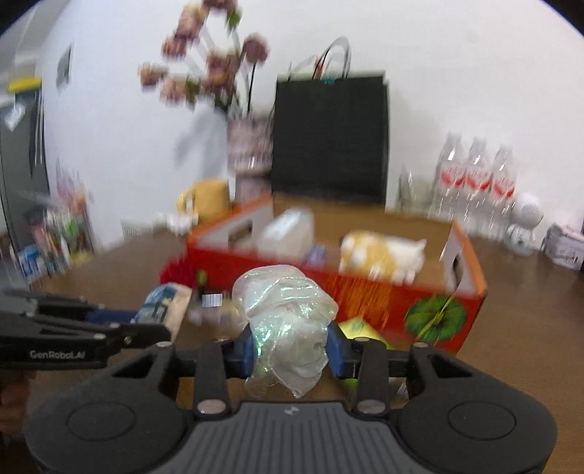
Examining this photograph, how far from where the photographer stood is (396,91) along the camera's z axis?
0.503 meters

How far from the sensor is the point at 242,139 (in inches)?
23.35

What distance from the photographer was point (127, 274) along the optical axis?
0.386 meters

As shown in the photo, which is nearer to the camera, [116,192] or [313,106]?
[313,106]

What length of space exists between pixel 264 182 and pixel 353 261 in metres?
0.434

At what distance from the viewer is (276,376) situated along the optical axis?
0.404 feet

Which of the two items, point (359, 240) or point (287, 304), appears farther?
point (359, 240)

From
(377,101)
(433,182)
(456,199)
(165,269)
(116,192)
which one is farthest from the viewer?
(116,192)

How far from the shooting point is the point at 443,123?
487 millimetres

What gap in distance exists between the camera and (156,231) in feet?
1.829

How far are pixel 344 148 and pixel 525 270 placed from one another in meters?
0.446

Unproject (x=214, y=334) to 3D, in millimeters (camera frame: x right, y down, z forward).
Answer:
(-81, 75, 267)

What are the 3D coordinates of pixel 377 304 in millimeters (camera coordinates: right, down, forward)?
(78, 39, 240)

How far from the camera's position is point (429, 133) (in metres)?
0.514

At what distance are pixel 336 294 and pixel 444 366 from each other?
0.590 ft

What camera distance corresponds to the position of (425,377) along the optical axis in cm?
6.7

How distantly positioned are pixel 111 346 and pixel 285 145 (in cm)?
55.1
